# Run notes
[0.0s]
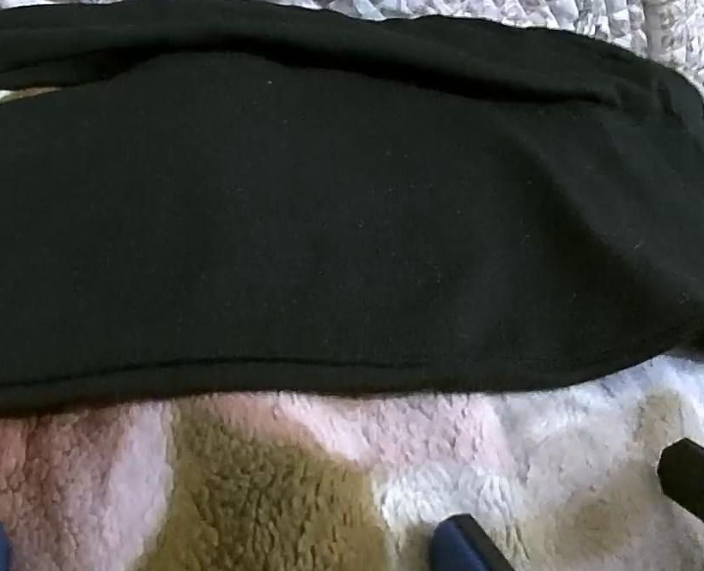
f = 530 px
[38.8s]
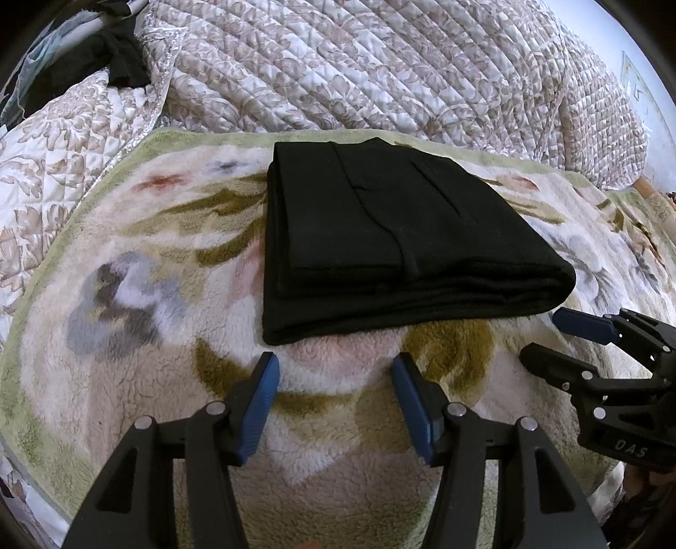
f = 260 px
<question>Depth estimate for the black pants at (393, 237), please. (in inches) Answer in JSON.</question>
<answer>{"answer_in": 5}</answer>
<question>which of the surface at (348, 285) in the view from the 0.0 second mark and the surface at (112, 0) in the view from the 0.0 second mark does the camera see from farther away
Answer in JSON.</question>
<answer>{"answer": "surface at (112, 0) in the view from the 0.0 second mark"}</answer>
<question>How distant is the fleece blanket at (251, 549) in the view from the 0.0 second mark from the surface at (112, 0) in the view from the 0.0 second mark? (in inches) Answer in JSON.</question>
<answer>{"answer_in": 15}</answer>
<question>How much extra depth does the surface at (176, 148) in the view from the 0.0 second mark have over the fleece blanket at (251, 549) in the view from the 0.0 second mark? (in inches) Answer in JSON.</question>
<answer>{"answer_in": 3}</answer>
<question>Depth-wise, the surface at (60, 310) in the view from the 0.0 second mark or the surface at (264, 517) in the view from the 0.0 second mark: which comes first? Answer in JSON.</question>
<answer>{"answer": "surface at (264, 517) in the view from the 0.0 second mark"}</answer>
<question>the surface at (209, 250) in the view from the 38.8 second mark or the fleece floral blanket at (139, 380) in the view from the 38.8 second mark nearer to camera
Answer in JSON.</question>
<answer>{"answer": "fleece floral blanket at (139, 380) in the view from the 38.8 second mark"}</answer>
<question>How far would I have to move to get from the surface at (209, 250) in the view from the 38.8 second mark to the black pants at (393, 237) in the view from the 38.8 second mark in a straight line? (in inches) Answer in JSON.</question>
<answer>{"answer_in": 5}</answer>
